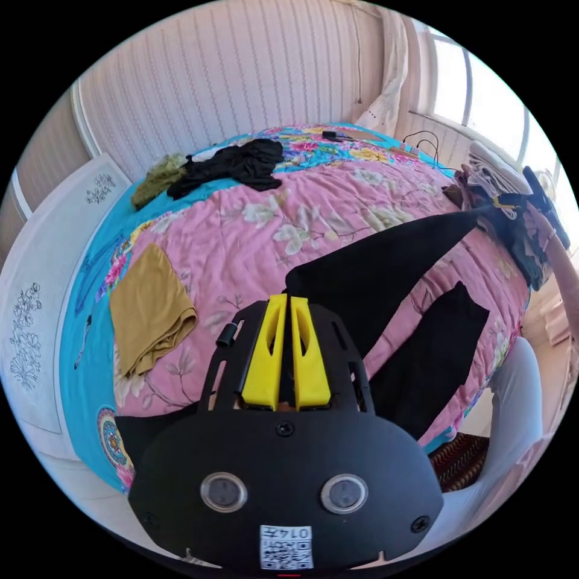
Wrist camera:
Which is at a greater distance from the camera, the surface at (149, 284) or the surface at (400, 316)?
A: the surface at (149, 284)
B: the surface at (400, 316)
A: the surface at (149, 284)
Please tell me the depth of the surface at (325, 231) as seen from the camera.
A: 44.8 centimeters
B: 83.3 centimeters
A: 44.8 centimeters
Is the surface at (248, 183) further away from the camera than the surface at (228, 301)?
A: Yes
B: No
A: Yes
From the camera, how far is the surface at (149, 308)?
A: 36.1 centimeters
B: 72.2 centimeters
A: 36.1 centimeters
How much distance lies between the surface at (228, 301) and the surface at (379, 218), point to point?
A: 92.6 centimeters
B: 49.7 centimeters
B: 49.7 centimeters
